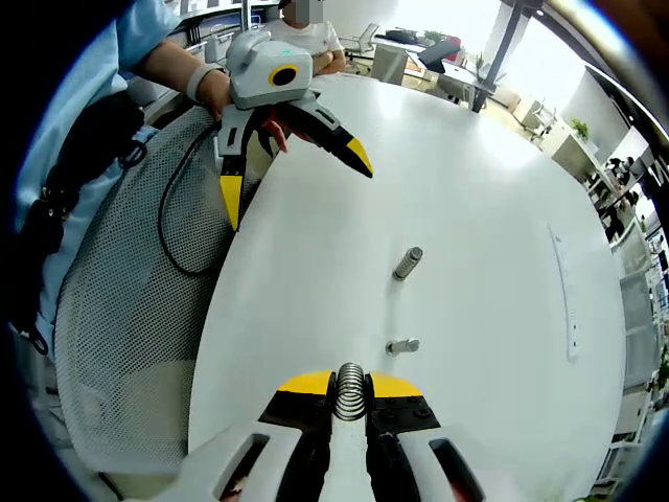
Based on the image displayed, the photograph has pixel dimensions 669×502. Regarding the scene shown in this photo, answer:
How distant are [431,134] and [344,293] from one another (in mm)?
394

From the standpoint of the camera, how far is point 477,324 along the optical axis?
0.234m

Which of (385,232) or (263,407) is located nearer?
(263,407)

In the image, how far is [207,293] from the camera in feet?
0.816

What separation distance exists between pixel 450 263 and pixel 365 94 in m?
0.487

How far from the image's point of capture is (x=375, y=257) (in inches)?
10.15

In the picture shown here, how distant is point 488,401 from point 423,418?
0.230 m

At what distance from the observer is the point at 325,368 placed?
20.5 cm

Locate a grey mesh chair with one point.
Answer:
[131,346]

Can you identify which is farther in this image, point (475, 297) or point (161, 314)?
point (475, 297)

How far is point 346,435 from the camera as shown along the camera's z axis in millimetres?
177

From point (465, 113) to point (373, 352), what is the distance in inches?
27.97

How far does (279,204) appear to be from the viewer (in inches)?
10.95

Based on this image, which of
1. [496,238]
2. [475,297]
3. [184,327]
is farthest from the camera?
[496,238]

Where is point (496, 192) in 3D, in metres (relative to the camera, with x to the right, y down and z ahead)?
(0.289, -0.141, 0.336)

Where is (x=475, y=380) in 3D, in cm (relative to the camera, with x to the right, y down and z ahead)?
(15.5, 13.5, 20.6)

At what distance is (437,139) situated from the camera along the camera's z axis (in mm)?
382

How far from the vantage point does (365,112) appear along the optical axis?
400mm
